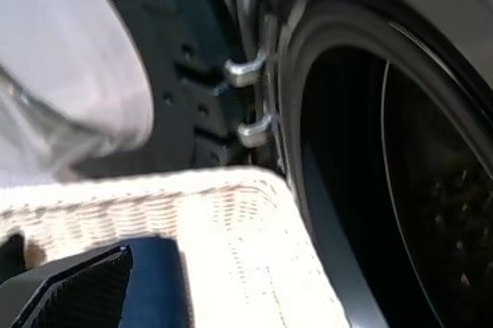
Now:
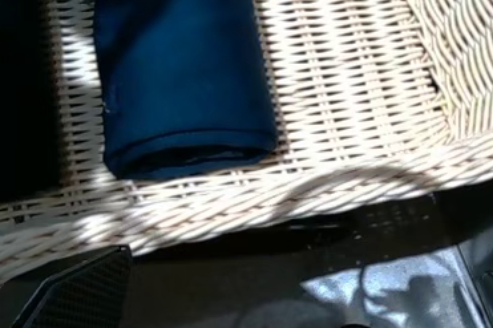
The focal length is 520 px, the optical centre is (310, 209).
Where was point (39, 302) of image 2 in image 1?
on the gripper
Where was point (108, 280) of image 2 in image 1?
on the gripper
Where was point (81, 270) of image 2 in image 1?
on the gripper
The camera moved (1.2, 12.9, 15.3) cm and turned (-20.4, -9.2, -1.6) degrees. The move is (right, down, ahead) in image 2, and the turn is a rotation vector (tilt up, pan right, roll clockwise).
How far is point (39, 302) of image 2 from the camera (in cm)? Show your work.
Match in image 1: it moves with the camera, so can't triangulate
Estimated depth ≈ 7.8 cm
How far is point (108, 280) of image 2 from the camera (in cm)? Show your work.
Match in image 1: it moves with the camera, so can't triangulate
Estimated depth ≈ 9.7 cm
